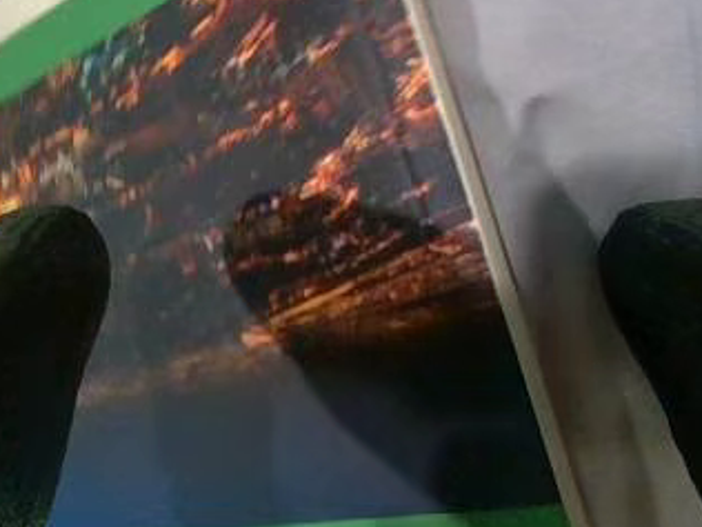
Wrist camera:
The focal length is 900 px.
[INFO] measured depth of point (596, 223) (cm): 11
[INFO] depth to point (1, 490) (cm): 7
[INFO] distance camera to point (3, 263) (cm): 8
